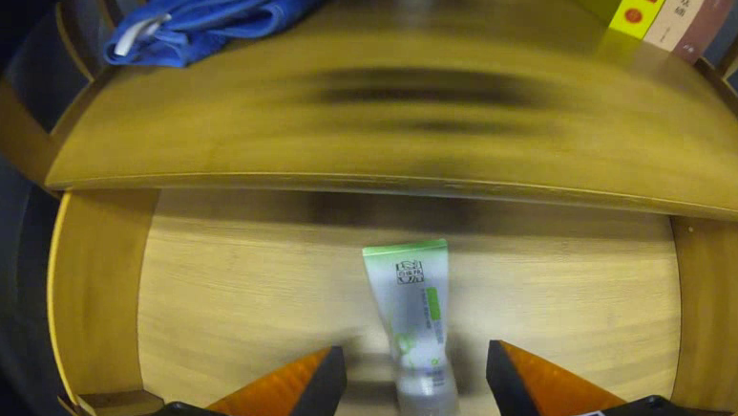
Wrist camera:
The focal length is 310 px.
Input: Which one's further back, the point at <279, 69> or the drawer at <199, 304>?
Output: The drawer at <199, 304>
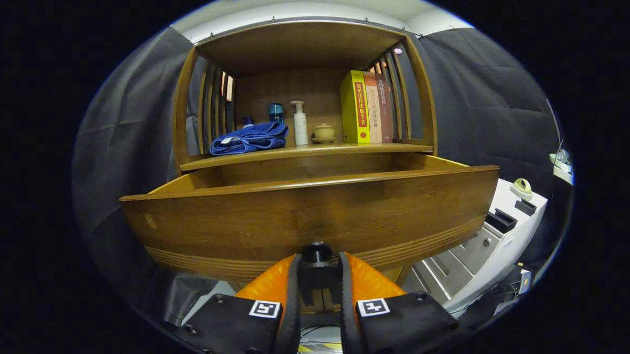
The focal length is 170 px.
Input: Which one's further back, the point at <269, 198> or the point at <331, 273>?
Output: The point at <269, 198>
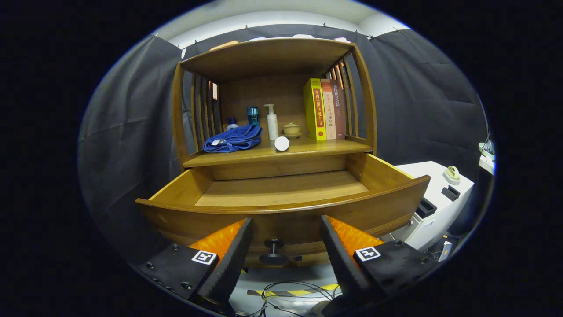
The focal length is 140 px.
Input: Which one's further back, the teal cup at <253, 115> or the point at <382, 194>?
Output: The teal cup at <253, 115>
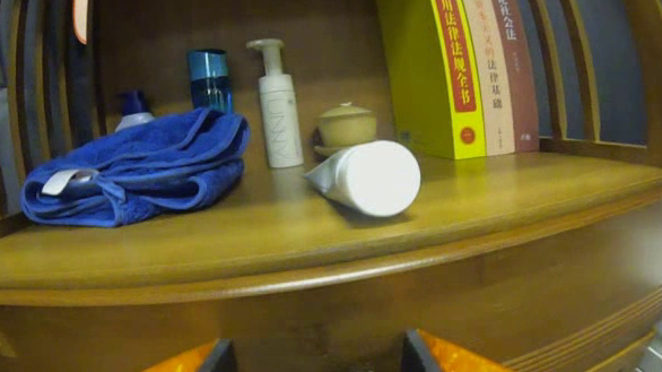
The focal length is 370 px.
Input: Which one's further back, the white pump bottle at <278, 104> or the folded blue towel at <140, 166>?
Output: The white pump bottle
